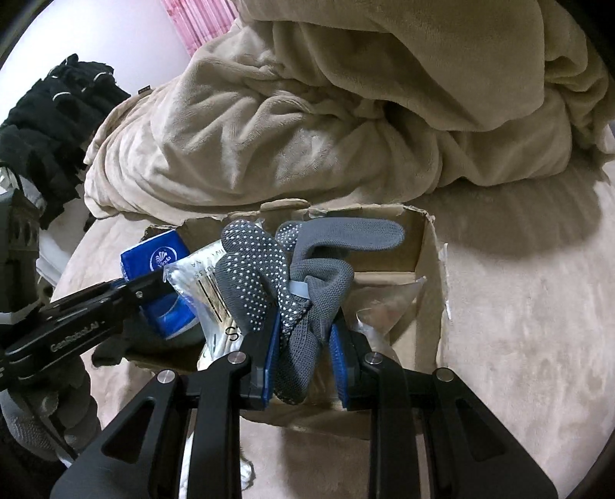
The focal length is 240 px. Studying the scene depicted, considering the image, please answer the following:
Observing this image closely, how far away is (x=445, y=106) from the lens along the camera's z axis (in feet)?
0.451

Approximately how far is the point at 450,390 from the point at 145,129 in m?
0.424

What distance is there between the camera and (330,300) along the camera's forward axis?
10.1 centimetres

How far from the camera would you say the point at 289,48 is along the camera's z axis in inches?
6.28

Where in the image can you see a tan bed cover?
(519,326)

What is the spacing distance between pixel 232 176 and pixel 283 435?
0.235 m

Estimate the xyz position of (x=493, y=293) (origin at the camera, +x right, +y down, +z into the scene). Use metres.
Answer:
(0.151, 0.033, 0.142)

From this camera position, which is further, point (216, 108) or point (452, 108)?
point (216, 108)

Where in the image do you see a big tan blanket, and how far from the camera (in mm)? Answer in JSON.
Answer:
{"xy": [308, 115], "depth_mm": 198}

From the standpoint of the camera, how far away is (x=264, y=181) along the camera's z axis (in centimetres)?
22.7

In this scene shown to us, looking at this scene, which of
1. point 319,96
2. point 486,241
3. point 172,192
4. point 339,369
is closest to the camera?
point 339,369

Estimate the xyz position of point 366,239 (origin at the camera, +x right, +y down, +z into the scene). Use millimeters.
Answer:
(30, -6, 111)

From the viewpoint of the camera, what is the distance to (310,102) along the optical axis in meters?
0.194

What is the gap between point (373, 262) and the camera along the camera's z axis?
6.84 inches

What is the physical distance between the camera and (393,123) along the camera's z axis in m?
0.196

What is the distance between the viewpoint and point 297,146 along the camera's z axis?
207 millimetres

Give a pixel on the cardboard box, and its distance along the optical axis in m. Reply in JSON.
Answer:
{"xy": [427, 269], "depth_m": 0.127}

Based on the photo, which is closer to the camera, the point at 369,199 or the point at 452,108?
the point at 452,108

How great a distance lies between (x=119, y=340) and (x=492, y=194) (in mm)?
371

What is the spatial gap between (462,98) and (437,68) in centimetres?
3.7
